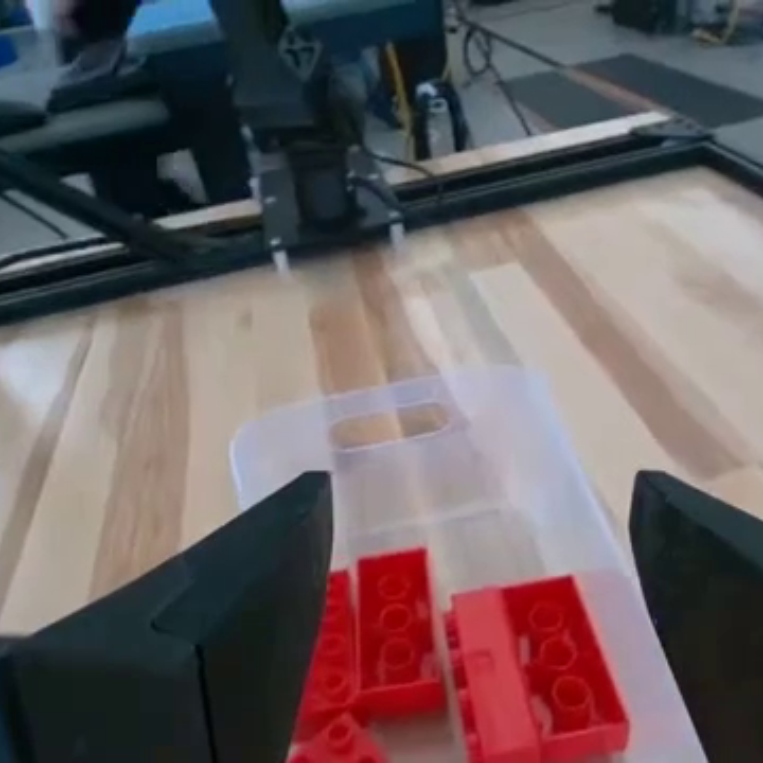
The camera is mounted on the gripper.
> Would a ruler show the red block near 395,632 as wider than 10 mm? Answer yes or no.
yes
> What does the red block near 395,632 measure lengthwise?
It's about 66 mm long.
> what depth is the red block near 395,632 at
About 270 mm.
